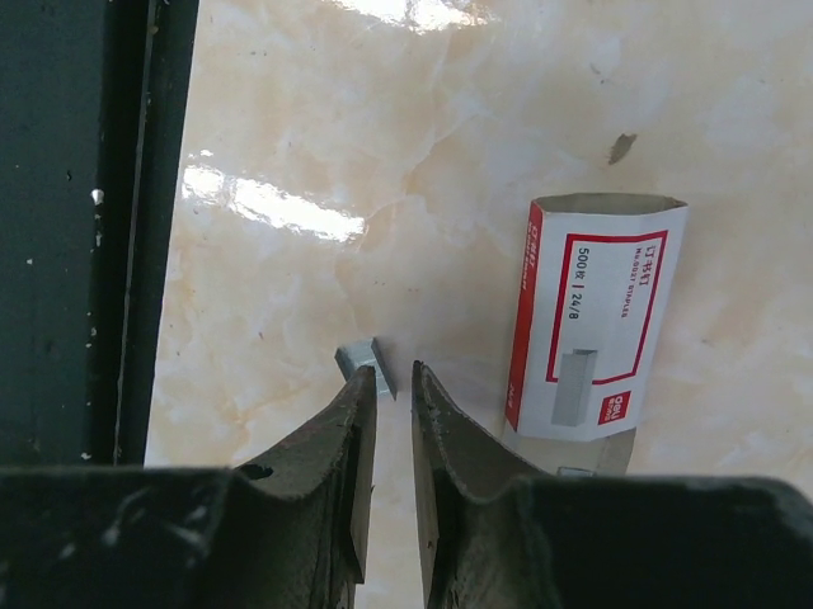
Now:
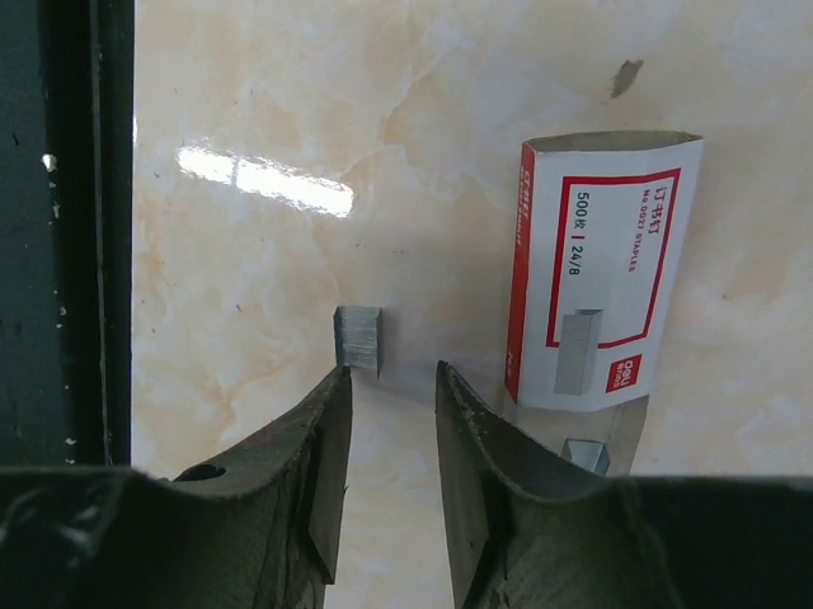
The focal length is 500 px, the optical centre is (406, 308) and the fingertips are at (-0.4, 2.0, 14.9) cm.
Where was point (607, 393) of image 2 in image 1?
[599, 426]
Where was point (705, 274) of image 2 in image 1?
[688, 321]
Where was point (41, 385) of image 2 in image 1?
[64, 400]
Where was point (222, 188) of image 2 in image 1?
[255, 226]
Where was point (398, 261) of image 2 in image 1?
[412, 299]
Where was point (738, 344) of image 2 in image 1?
[717, 384]
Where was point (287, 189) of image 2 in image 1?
[316, 229]
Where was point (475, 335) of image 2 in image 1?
[480, 368]
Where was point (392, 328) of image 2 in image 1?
[404, 358]
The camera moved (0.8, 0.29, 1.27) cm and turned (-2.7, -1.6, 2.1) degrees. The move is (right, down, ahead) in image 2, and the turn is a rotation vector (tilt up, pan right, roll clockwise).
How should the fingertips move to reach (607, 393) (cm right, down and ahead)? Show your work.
In image 1: (599, 426)
Lens distortion: small
With the camera's turn undone = (599, 426) rotated by (2.7, 1.6, -2.1) degrees = (617, 395)
Parallax in x = 617 - 607 = 10 px
Pixels from centre = 617 - 406 = 211 px
Depth = (focal length * move right - pixels from centre * move ahead) / parallax = (500 * 0.8 - 211 * 1.27) / 10 = (400 - 267.97) / 10 = 132.03 / 10 = 13.2 cm
Right of the camera = (x - centre x) * depth / focal length = (607 - 406) * 13.2 / 500 = 5.3 cm
Down from the camera = (y - centre y) * depth / focal length = (393 - 308) * 13.2 / 500 = 2.2 cm
From the fingertips = (right, down, depth) - fingertips = (5.3, 2.2, 13.2) - (-0.4, 2.0, 14.9) = (5.7, 0.2, -1.7) cm
Would closing now pinch that exact spot? no
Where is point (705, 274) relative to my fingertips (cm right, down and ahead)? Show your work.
In image 1: (688, 321)
Lens distortion: small, but the parallax is too slight for a reliable depth
Estimated depth: about 13.2 cm
Right of the camera = (x - centre x) * depth / focal length = (705 - 406) * 13.2 / 500 = 7.9 cm
Down from the camera = (y - centre y) * depth / focal length = (274 - 308) * 13.2 / 500 = -0.9 cm
From the fingertips = (right, down, depth) - fingertips = (7.9, -0.9, 13.2) - (-0.4, 2.0, 14.9) = (8.3, -2.9, -1.7) cm
Would closing now pinch that exact spot? no
